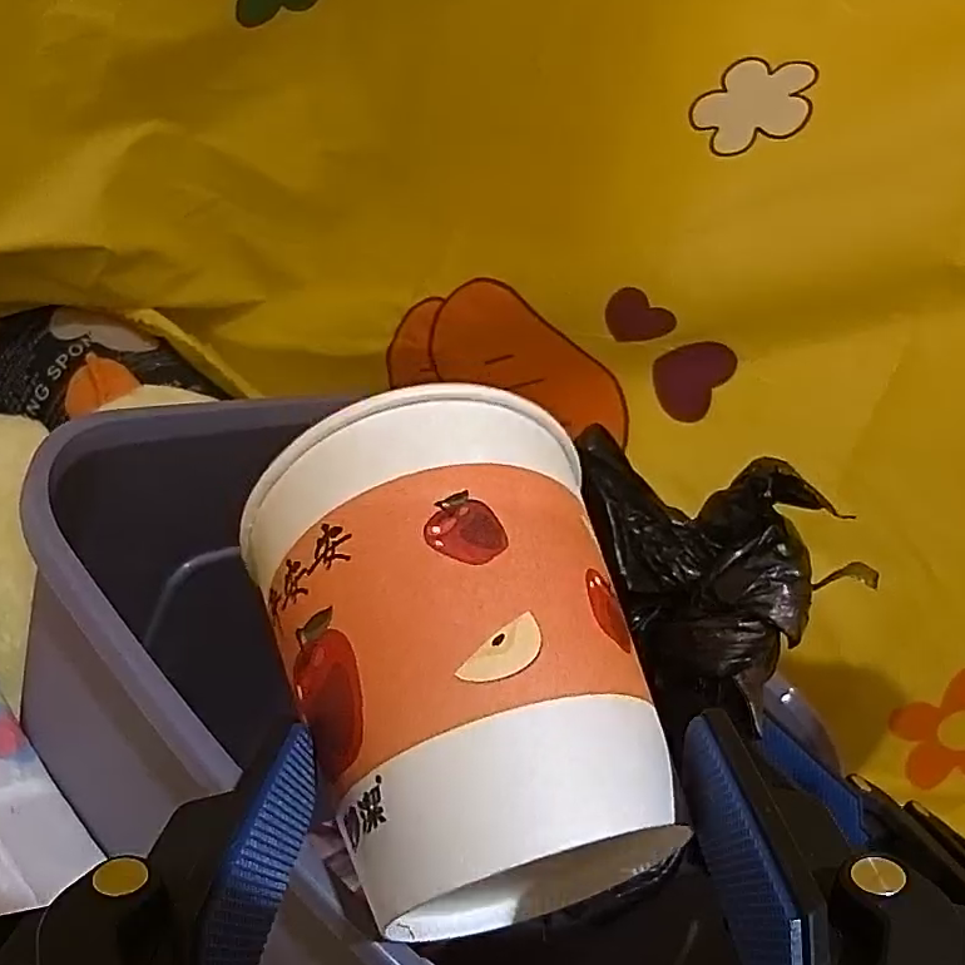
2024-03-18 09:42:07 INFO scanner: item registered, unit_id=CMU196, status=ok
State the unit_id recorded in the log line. The unit_id recorded is CMU196.
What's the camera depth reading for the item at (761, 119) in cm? 32.0
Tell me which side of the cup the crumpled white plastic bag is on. The right, but the crumpled plastic is black.
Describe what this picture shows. A gripper with blue-lined jaws holds a white paper cup with an orange fruit-printed band, beside a greyish-purple bin and crumpled black plastic, in front of a yellow patterned sheet.
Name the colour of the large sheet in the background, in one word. Yellow
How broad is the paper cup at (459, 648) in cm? 5.2
